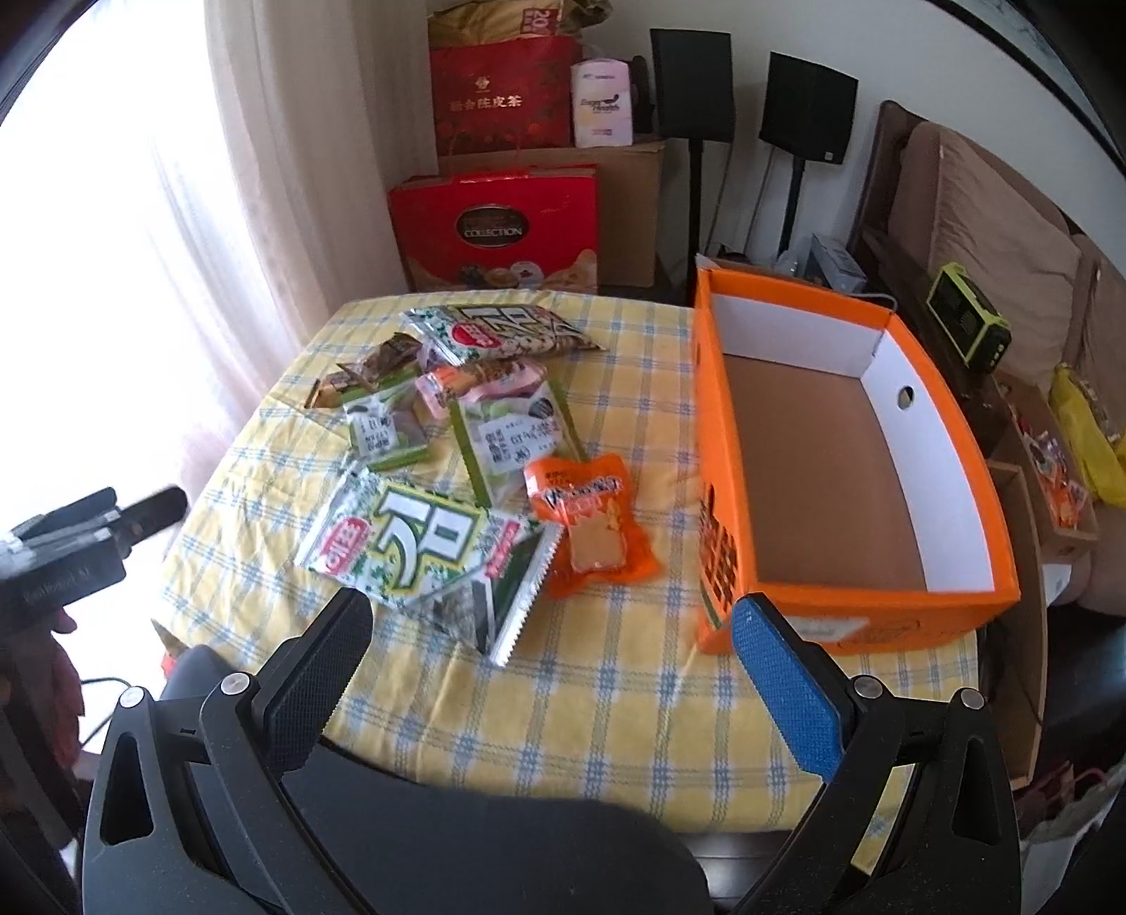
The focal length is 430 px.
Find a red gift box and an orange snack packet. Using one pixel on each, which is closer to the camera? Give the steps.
Red gift box: at (486, 100), depth ≈ 49.3 cm
Orange snack packet: at (588, 497), depth ≈ 23.2 cm
Comparison: 23.2 < 49.3
Answer: orange snack packet
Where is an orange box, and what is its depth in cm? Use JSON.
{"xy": [850, 497], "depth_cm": 23.9}
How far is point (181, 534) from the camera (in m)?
0.255
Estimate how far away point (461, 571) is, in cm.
21.0
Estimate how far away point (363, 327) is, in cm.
39.6
